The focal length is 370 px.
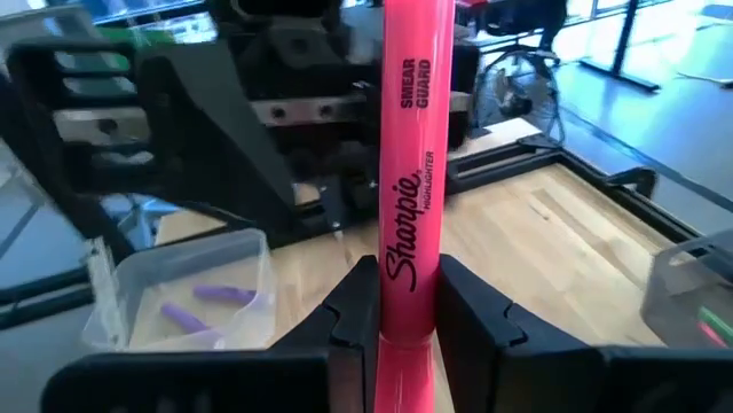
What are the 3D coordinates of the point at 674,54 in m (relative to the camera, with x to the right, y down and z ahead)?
(2.583, -1.316, 3.157)

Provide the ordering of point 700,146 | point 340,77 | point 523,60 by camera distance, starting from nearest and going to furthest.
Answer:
point 340,77
point 700,146
point 523,60

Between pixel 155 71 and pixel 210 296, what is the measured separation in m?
0.471

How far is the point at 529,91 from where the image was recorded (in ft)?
6.997

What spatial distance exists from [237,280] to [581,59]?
374.9cm

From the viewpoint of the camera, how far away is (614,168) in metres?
2.100

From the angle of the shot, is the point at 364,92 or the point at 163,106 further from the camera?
the point at 364,92

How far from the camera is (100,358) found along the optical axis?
0.035m

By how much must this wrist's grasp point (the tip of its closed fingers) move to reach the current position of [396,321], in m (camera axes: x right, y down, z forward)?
(-0.005, 0.010, -0.018)

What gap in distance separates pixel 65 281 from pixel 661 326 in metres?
0.804

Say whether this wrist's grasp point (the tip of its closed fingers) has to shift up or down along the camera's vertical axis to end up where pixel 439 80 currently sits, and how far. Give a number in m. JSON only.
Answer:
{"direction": "up", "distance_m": 0.047}

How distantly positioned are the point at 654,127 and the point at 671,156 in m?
0.355

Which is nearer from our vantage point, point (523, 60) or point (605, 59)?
point (523, 60)

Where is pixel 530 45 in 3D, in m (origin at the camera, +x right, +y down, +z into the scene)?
(1.251, -1.292, 2.938)

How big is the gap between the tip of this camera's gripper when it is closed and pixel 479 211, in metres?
0.510

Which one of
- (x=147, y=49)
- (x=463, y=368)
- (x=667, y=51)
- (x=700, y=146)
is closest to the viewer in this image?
(x=463, y=368)

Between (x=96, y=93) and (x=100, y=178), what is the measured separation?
3.1 centimetres

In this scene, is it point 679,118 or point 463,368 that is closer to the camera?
point 463,368

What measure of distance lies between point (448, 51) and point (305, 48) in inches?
3.38

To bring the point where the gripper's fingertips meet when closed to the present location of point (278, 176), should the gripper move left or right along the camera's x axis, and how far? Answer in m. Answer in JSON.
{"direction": "left", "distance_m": 0.034}

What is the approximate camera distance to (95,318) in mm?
443

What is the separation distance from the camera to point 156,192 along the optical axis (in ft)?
0.456

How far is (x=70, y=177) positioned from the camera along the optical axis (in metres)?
0.136

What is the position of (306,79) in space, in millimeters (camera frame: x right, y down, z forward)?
(-28, -53, 153)

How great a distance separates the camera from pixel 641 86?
2.834 meters

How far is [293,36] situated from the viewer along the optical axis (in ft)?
0.494

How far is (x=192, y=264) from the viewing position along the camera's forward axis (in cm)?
55.0
